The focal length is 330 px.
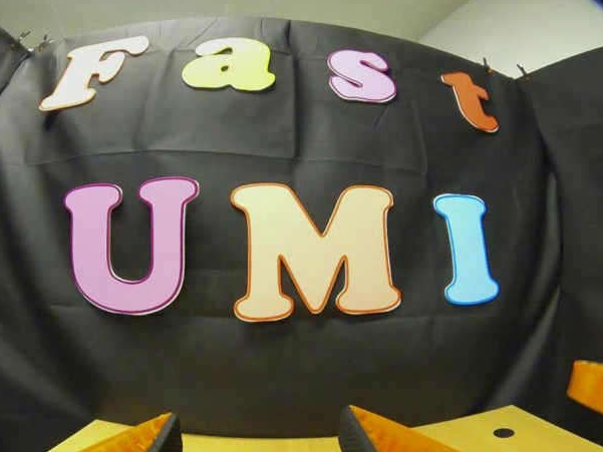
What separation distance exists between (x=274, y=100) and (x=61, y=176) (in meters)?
0.485

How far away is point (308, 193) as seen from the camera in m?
0.608

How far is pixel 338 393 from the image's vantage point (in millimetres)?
534

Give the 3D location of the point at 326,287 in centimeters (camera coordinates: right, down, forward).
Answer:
(4.7, 12.4, 57.0)

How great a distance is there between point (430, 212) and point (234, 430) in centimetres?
64.3

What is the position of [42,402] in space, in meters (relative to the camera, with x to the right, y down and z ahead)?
(-0.543, 0.405, 0.410)

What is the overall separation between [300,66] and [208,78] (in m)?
0.214

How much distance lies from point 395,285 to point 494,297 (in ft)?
0.844

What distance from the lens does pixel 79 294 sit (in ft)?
1.599

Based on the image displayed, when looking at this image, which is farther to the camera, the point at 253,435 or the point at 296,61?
the point at 296,61

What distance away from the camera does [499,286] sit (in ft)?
2.034

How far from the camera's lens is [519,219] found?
0.657m

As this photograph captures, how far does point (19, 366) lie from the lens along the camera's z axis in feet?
1.363

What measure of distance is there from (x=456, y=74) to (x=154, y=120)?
822mm

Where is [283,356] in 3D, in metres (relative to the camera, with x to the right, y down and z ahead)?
(-0.028, 0.264, 0.531)

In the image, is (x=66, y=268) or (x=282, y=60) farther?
(x=282, y=60)

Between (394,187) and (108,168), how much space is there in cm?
58.0

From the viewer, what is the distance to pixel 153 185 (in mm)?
551

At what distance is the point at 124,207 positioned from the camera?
540mm

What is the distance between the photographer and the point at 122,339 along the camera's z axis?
48.3cm

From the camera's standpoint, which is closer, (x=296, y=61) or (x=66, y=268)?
(x=66, y=268)
